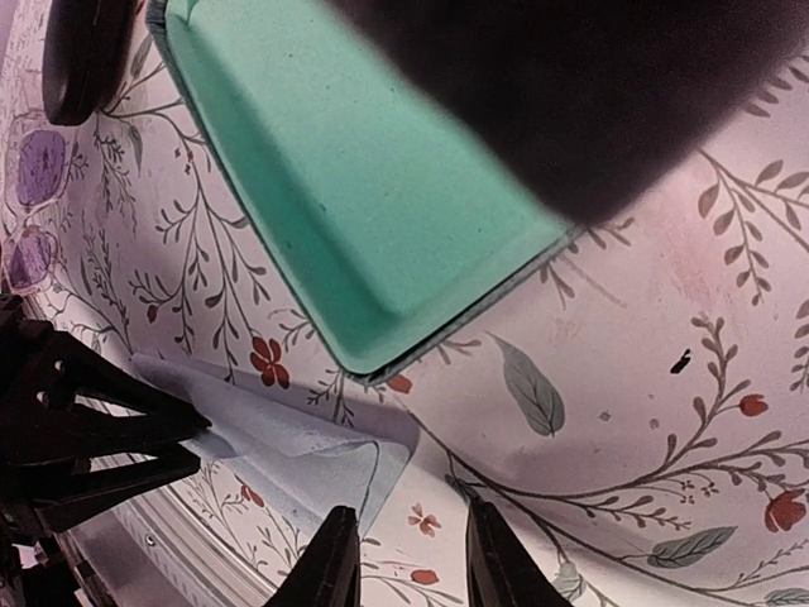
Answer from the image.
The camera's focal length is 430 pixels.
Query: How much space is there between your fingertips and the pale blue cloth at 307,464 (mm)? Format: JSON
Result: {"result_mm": 53}
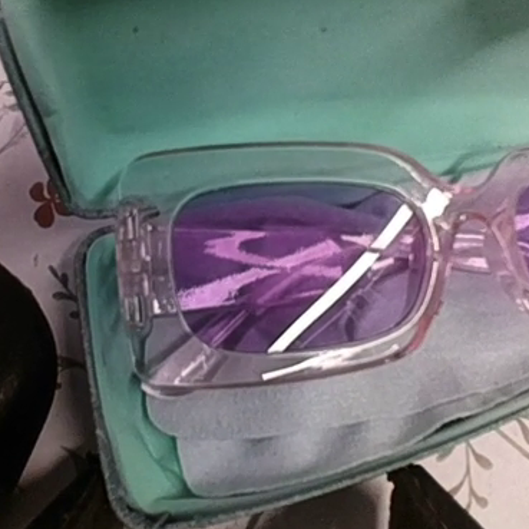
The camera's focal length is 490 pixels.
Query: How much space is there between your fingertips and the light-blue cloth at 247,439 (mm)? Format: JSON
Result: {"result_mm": 14}
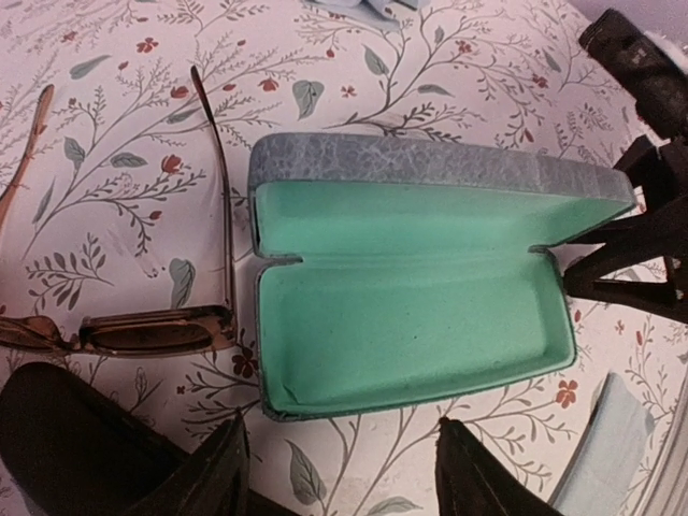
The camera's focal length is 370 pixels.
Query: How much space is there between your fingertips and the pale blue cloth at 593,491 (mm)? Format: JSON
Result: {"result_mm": 193}
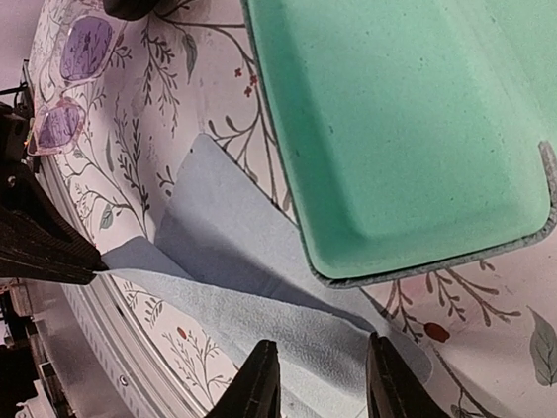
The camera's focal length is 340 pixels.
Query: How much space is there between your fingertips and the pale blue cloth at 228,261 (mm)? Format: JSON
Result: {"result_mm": 60}
